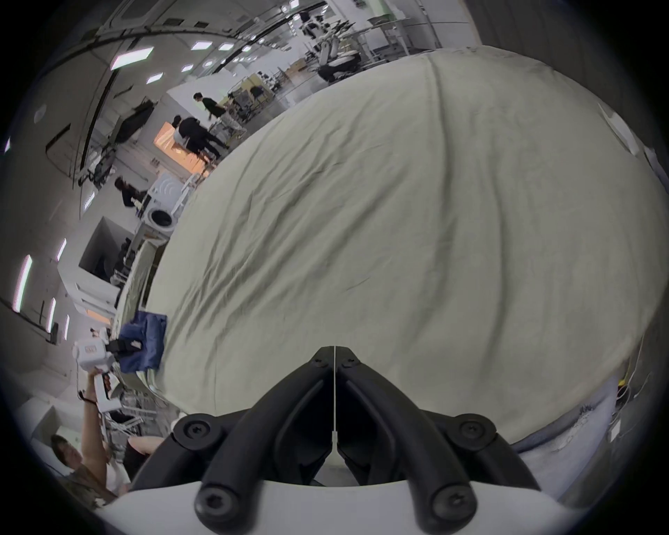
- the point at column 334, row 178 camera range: 270 mm
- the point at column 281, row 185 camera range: 340 mm
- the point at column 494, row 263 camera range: 127 mm
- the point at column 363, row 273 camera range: 184 mm
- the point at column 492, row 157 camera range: 159 mm
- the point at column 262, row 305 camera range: 233 mm
